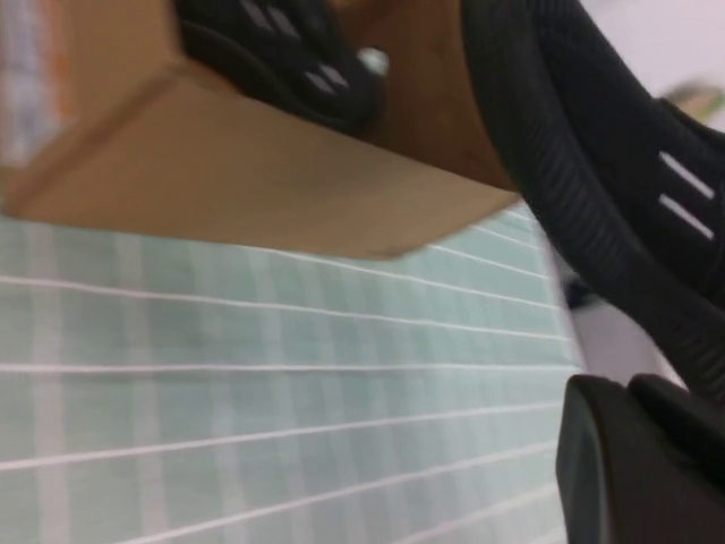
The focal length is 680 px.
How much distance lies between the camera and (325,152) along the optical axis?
318 millimetres

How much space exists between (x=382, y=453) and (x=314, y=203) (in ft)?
0.580

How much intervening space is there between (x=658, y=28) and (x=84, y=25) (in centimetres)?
107.6

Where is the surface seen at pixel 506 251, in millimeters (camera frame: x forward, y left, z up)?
(742, -160, 34)

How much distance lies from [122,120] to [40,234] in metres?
0.093

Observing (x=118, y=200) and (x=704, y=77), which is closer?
(x=118, y=200)

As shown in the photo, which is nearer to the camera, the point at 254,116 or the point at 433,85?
the point at 254,116

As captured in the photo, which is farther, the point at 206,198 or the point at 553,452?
the point at 553,452

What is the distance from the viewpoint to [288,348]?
1.357ft

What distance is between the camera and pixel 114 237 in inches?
13.49

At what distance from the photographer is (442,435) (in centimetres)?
51.4

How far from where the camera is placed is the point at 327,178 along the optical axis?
13.68 inches

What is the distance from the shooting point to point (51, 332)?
298 millimetres

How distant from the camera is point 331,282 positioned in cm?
47.2

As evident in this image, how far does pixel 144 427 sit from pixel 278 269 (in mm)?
146

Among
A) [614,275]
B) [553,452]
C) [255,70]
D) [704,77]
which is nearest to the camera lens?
[614,275]

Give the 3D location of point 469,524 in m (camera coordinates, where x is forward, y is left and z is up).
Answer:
(0.500, -0.080, -0.176)

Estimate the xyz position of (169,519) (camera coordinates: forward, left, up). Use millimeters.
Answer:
(311, 85, -107)

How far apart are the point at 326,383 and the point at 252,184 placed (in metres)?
0.153

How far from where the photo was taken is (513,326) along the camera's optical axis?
68.6 centimetres

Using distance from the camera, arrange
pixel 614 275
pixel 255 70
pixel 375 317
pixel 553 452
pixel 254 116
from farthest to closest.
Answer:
pixel 553 452, pixel 375 317, pixel 255 70, pixel 614 275, pixel 254 116

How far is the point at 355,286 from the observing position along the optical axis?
0.493 meters

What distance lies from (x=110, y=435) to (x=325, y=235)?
186 millimetres
